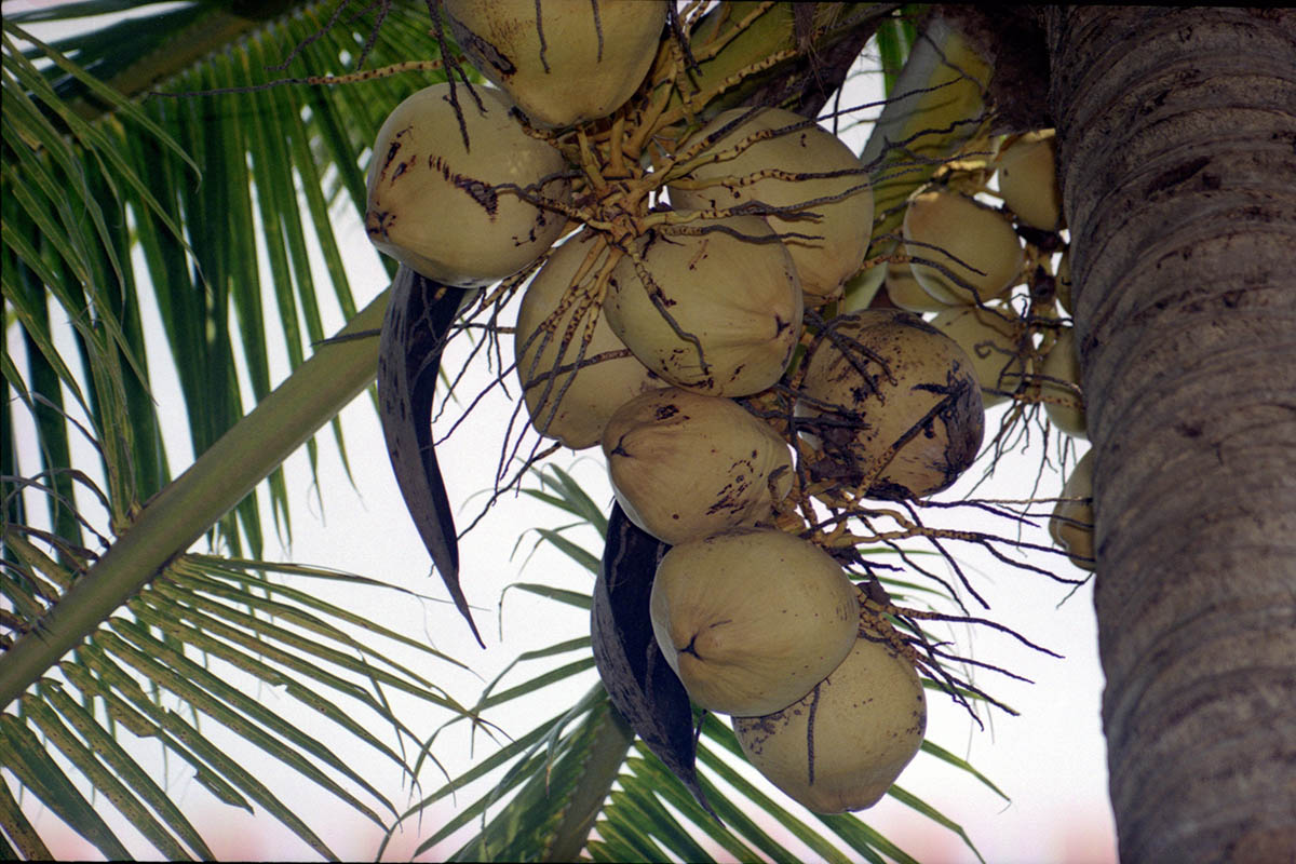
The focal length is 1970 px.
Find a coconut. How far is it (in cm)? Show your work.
Location: (570, 383)
Endpoints: (557, 248), (585, 446)
Apparent span = √((585 - 557)² + (446 - 248)²) = 200 px
True span ≈ 21.4 cm
Depth = focal length · true span / apparent span = 1970 · 21.4 / 200 = 210.8 cm
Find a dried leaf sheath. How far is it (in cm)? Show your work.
Location: (413, 413)
Endpoints: (404, 267), (482, 645)
Apparent span = √((482 - 404)² + (645 - 267)²) = 386 px
True span ≈ 40.3 cm
Depth = focal length · true span / apparent span = 1970 · 40.3 / 386 = 205.7 cm
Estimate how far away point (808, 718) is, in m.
2.09
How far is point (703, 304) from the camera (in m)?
1.99
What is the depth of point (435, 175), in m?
1.95
